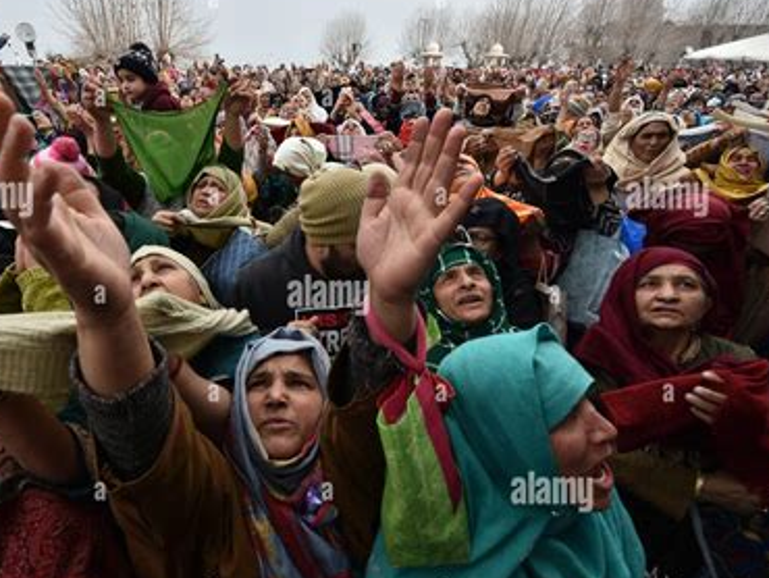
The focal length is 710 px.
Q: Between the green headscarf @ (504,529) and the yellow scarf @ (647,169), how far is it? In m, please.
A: 2.11 m
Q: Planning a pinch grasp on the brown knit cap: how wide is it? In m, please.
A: 0.20 m
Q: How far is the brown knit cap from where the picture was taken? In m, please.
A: 1.79 m
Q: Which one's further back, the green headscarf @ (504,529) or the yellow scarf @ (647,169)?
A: The yellow scarf
